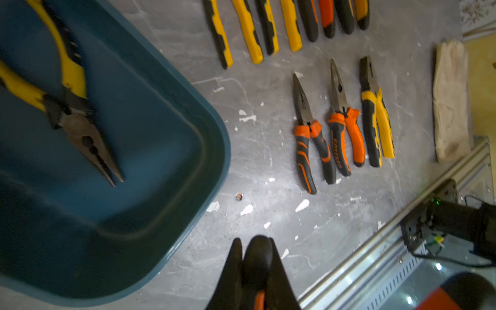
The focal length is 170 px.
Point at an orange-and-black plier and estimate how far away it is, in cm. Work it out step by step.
Location: (341, 121)
Opposite edges: (329, 118), (359, 115)
Size in pixels = √((359 - 329)² + (118 - 115)²) = 30 px
Real size ≈ 4.8 cm
Depth = focal length · real size / size in pixels = 170 · 4.8 / 30 = 27.2 cm
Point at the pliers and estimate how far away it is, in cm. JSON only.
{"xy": [69, 113], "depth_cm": 15.3}
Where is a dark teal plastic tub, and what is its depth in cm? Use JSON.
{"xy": [90, 237], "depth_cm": 16.4}
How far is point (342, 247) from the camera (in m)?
0.30
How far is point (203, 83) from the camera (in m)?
0.20
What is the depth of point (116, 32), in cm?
13.7
